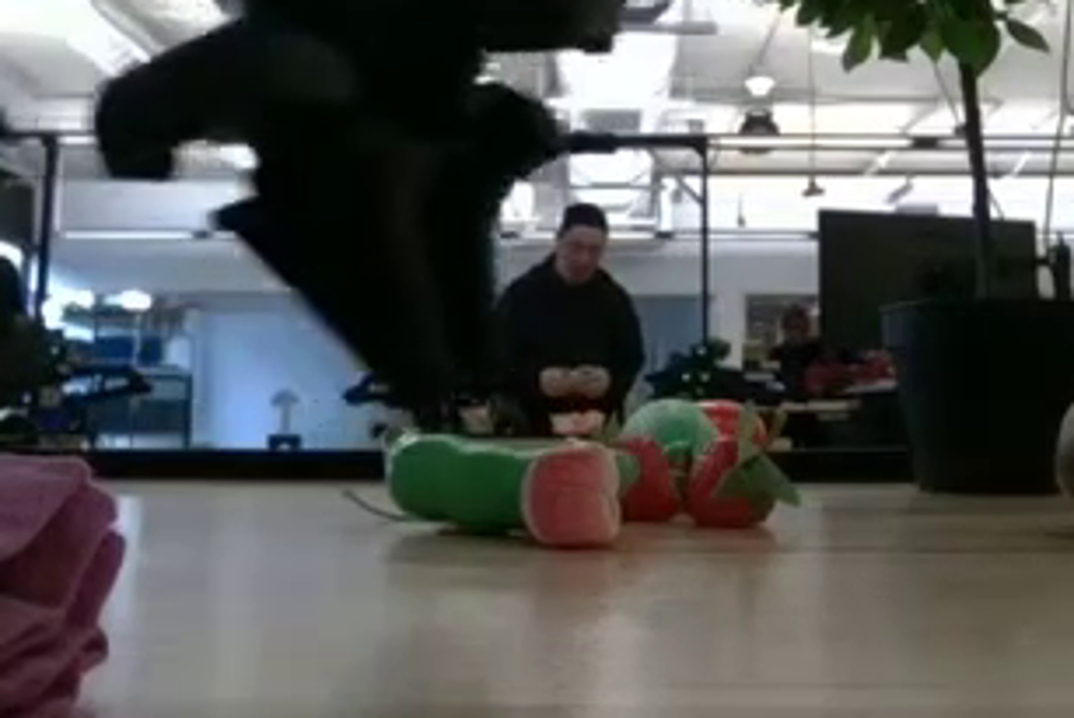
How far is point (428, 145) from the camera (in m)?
0.295
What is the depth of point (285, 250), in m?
0.306
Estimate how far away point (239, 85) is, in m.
0.243
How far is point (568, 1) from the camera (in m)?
0.295
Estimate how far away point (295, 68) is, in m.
0.242
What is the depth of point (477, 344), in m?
0.348
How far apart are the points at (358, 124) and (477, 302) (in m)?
0.083
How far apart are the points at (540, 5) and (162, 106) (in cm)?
9.9
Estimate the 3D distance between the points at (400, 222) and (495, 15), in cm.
5.9
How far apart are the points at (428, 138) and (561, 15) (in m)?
0.047
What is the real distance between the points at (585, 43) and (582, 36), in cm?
1.1
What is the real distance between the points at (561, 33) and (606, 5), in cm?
1.7
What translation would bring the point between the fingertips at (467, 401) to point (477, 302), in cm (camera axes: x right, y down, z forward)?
0.1, -2.9, 1.6
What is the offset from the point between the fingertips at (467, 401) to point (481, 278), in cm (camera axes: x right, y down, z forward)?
0.2, -3.6, 1.7
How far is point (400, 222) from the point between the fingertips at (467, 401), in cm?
6.2
